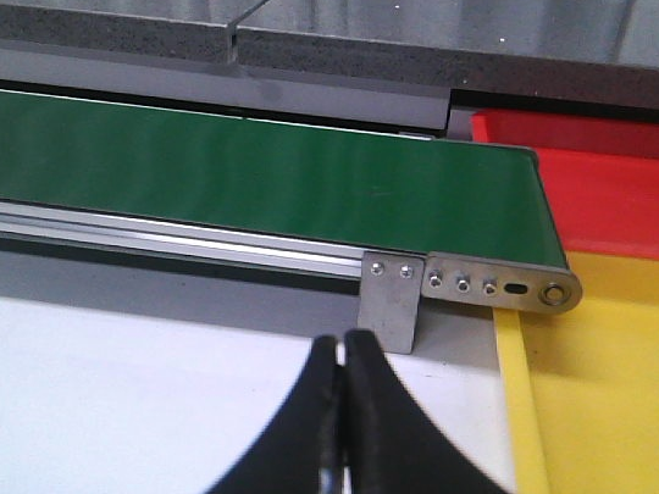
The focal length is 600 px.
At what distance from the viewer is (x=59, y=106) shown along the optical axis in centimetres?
45.3

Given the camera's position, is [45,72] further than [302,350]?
Yes

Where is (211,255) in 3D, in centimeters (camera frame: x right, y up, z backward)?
(-6.6, -0.5, -33.7)

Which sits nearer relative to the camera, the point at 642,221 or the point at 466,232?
the point at 466,232

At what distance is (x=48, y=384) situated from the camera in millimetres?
326

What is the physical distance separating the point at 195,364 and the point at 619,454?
22.4 centimetres

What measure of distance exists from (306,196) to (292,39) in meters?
0.279

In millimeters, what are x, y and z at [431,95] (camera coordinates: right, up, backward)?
(103, 153, -596)

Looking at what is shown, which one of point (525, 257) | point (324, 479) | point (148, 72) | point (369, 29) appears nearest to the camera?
point (324, 479)

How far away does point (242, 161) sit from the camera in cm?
39.6

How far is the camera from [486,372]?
34.2cm

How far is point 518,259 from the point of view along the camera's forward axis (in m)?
0.314

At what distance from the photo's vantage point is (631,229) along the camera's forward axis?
47.3 centimetres

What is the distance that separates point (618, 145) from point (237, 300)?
41.1 centimetres

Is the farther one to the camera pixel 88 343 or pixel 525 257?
pixel 88 343

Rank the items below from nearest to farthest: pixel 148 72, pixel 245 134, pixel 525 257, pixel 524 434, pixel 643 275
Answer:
pixel 524 434
pixel 525 257
pixel 643 275
pixel 245 134
pixel 148 72

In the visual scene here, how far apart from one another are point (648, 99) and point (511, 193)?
26.1cm

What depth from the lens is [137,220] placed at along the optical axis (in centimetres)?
33.4

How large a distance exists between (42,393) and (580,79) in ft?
1.627

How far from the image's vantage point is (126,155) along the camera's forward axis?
0.395m

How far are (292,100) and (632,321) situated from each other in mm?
399

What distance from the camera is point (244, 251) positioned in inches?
13.07

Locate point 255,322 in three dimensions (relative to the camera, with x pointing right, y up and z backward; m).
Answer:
(-0.045, -0.046, -0.371)
